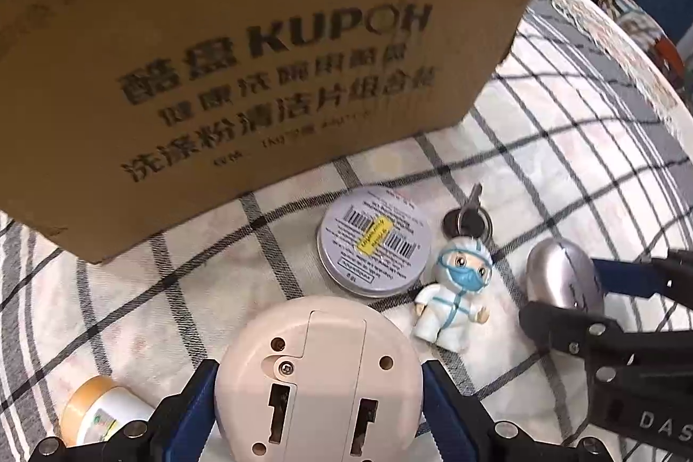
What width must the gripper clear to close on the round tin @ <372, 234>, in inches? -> 1.9
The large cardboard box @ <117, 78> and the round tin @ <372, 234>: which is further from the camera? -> round tin
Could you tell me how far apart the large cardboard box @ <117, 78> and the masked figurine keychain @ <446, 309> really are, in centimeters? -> 14.3
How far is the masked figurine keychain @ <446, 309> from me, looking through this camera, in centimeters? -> 13.1
